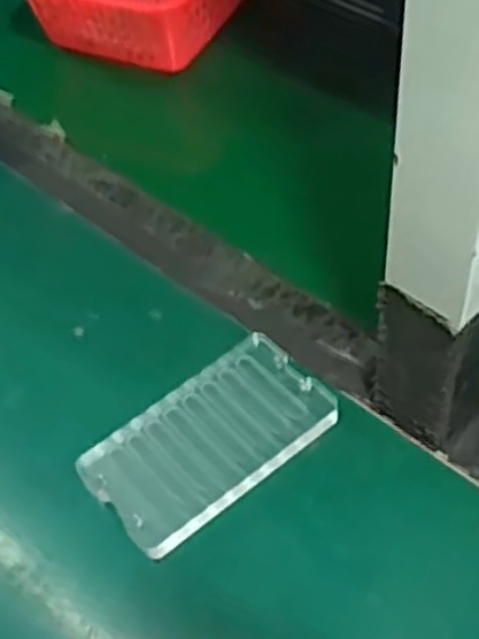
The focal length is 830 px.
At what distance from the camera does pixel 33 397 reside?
464 millimetres

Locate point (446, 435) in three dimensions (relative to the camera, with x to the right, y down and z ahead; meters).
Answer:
(0.100, 0.056, 0.398)

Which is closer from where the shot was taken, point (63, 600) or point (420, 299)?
point (420, 299)

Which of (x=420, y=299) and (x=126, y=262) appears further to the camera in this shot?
(x=126, y=262)

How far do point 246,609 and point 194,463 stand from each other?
79 mm

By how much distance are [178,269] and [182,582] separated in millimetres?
200

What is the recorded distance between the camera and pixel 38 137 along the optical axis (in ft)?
2.01

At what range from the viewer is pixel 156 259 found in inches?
20.45

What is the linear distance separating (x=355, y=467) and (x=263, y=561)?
2.64 inches

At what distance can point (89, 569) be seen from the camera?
39.3 cm

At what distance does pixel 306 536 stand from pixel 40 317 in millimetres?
205

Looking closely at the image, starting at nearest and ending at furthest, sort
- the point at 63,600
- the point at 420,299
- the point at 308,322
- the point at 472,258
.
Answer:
the point at 472,258
the point at 420,299
the point at 63,600
the point at 308,322

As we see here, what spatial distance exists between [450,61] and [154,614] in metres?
0.26

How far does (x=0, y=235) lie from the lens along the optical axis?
1.769 feet

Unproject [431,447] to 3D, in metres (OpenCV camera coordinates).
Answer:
(0.095, 0.064, 0.405)

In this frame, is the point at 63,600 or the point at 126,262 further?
the point at 126,262

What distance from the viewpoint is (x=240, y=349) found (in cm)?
45.7

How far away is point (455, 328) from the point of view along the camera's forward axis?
1.116 feet

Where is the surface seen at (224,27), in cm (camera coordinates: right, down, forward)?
(-1.0, -21.9, 70.2)

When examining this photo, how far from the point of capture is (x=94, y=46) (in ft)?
2.21

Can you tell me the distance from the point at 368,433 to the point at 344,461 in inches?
0.76

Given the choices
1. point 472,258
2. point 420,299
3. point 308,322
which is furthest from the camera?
point 308,322

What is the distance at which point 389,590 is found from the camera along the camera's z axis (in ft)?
1.21
